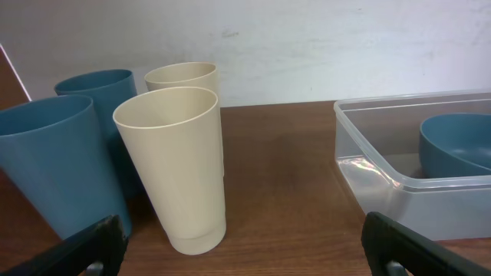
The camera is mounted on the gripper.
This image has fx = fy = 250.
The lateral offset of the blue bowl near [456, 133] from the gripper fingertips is 12.2 in to the right.
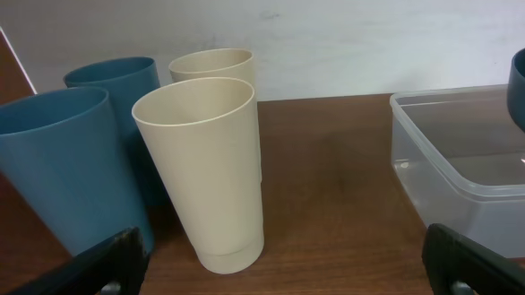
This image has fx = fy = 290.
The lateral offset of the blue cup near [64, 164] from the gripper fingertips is 6.4 in to the left.
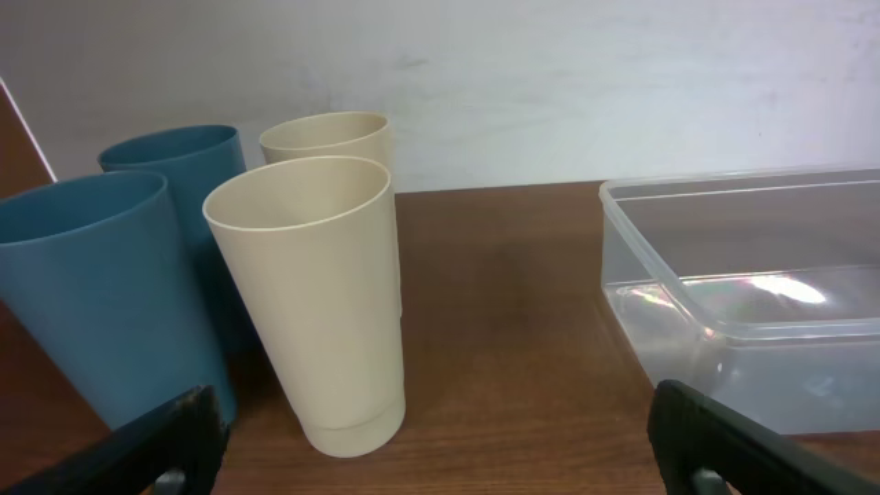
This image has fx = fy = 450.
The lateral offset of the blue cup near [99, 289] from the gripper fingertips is 6.4 in to the left.
